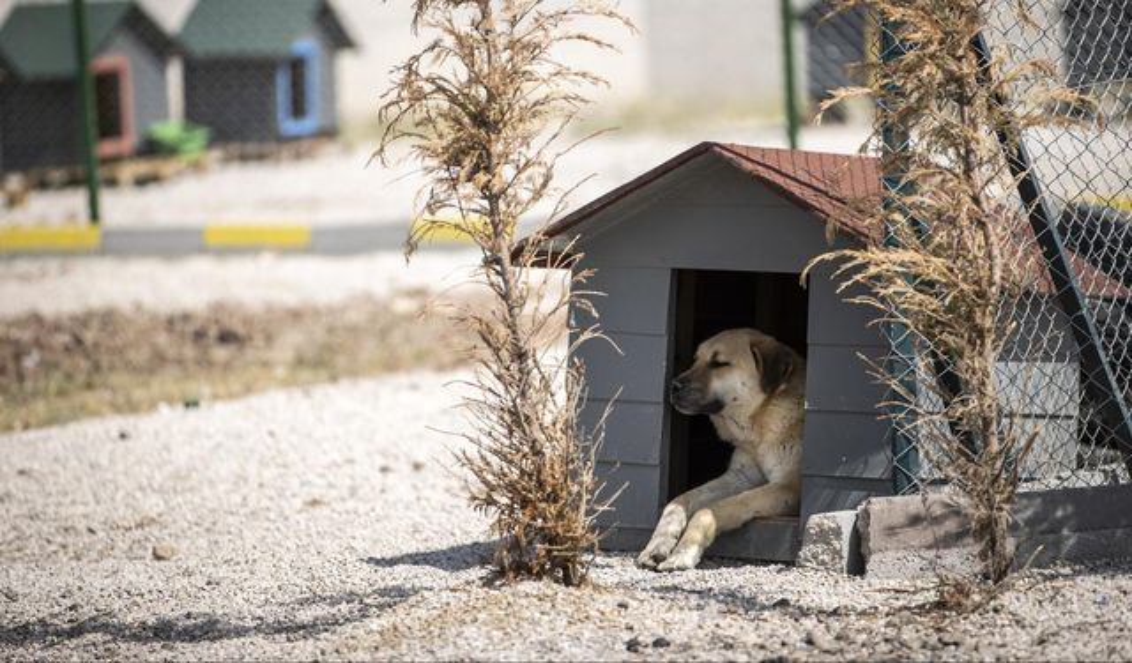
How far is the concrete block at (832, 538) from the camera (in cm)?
1172.7
